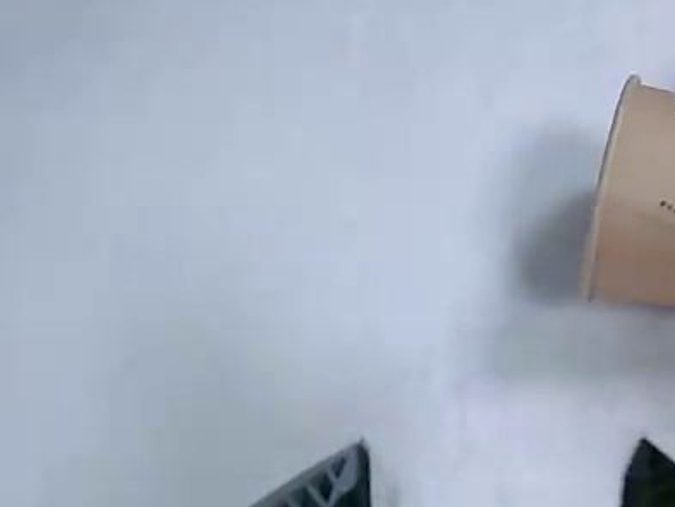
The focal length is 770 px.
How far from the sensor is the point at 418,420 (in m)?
0.276

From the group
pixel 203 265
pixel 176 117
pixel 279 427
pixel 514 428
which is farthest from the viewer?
pixel 176 117

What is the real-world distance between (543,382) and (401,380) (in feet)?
0.175

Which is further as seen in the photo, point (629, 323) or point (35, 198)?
point (35, 198)

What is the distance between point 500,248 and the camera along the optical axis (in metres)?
0.296

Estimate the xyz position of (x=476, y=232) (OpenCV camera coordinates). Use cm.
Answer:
(5.5, -0.8, 30.4)

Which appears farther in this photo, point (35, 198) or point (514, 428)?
point (35, 198)

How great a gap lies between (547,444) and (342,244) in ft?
0.398

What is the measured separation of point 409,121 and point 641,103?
140mm

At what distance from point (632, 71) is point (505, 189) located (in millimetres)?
70

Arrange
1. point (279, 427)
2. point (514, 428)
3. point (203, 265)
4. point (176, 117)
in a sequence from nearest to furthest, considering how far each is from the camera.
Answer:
point (514, 428)
point (279, 427)
point (203, 265)
point (176, 117)

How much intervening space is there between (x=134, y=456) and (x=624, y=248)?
21.1 cm

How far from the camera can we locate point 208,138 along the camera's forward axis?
0.390 metres

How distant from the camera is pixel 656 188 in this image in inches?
8.16

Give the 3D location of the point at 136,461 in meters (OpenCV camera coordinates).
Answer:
(-0.081, 0.084, 0.318)

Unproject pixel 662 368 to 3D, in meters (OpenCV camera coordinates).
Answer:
(0.108, 0.038, 0.249)

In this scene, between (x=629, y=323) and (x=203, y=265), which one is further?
(x=203, y=265)

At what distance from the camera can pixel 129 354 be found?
34.5 centimetres

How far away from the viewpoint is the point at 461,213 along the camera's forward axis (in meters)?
0.311

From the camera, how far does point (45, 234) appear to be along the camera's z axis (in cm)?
40.2

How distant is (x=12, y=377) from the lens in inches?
14.44

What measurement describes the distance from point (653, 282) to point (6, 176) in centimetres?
34.7

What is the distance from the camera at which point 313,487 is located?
11.7 centimetres
